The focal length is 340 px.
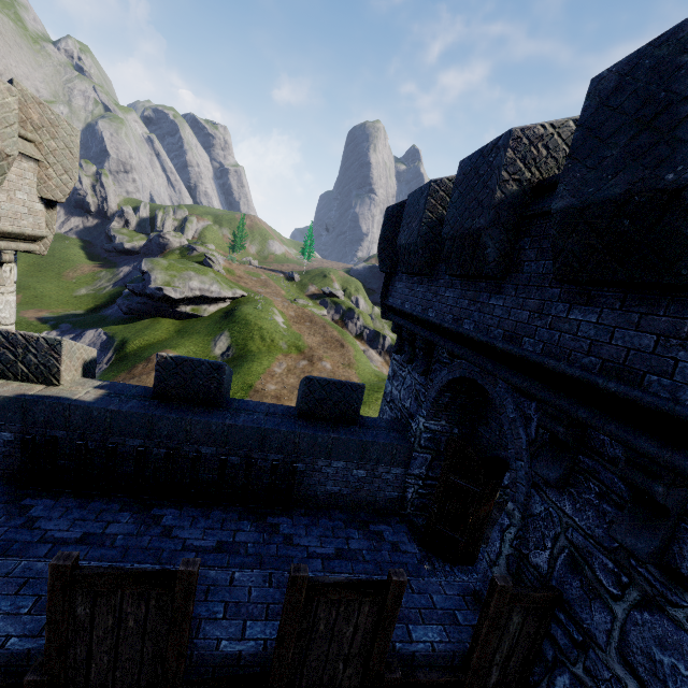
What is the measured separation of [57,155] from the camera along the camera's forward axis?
26.8 feet

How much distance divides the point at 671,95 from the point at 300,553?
7.23m

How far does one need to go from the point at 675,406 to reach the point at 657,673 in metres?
2.16

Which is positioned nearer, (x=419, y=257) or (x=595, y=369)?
(x=595, y=369)

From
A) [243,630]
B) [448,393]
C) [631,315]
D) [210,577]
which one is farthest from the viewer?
[448,393]

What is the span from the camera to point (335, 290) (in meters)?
65.6

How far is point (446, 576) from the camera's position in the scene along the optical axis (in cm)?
684

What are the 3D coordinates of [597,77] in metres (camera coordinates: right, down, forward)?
(2.24, -2.35, 3.04)

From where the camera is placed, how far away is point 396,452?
24.2 feet

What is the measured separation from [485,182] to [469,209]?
41cm

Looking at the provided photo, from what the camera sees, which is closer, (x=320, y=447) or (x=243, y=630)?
(x=243, y=630)

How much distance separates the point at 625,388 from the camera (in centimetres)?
278

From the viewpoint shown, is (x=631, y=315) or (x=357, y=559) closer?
(x=631, y=315)

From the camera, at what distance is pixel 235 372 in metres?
34.8

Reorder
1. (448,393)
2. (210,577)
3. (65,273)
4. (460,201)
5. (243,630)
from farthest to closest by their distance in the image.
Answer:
1. (65,273)
2. (448,393)
3. (460,201)
4. (210,577)
5. (243,630)

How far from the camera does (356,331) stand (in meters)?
58.5

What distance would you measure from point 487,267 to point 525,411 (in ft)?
6.49

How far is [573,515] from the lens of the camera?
3619mm

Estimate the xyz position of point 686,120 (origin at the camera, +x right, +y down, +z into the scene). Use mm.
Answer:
(2224, -1449, 2234)

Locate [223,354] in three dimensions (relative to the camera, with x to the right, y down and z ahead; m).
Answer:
(-13.89, 1.17, 39.50)

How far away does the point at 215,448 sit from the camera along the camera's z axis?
6.78 meters

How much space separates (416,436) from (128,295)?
179 ft

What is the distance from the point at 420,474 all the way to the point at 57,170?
36.4ft
